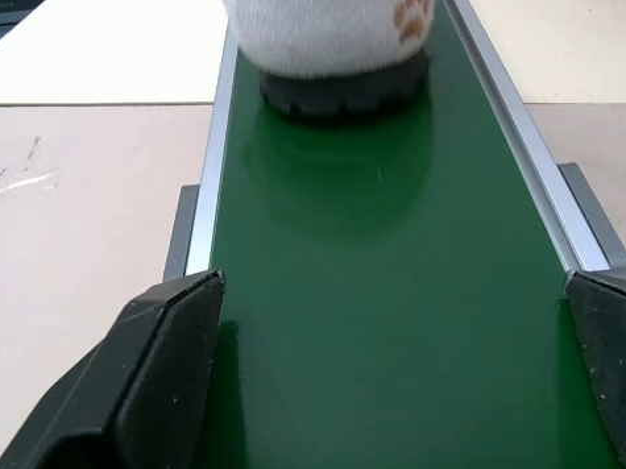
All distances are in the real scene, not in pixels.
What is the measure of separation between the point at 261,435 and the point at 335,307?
0.091 ft

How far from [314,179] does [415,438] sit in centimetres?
6.6

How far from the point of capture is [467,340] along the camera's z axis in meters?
0.094

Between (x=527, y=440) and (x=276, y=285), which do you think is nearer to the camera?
(x=527, y=440)

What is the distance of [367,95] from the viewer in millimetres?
133

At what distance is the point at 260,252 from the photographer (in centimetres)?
11.2

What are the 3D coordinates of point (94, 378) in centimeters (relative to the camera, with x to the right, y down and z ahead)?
(-2.7, 1.8, 6.5)

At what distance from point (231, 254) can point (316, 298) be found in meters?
0.022

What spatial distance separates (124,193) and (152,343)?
0.616 ft

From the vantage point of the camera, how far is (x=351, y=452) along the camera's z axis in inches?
3.28

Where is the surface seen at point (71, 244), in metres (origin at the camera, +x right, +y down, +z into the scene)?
(-0.101, 0.004, 0.225)

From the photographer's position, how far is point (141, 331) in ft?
0.237

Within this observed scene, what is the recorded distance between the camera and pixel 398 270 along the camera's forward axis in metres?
0.105

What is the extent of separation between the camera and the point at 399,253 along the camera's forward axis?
108mm

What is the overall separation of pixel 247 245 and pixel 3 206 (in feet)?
0.616

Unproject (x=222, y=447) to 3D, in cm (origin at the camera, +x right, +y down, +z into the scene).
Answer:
(-1.5, 3.5, 8.5)

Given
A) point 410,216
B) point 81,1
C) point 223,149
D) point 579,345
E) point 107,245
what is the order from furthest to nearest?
point 81,1
point 107,245
point 223,149
point 410,216
point 579,345

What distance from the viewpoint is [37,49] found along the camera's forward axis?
365mm

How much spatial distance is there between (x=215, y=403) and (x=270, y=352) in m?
0.014

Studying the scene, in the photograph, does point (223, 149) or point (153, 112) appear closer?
point (223, 149)

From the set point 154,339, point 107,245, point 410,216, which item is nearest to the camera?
point 154,339

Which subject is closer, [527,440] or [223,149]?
[527,440]

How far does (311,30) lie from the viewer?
136 millimetres
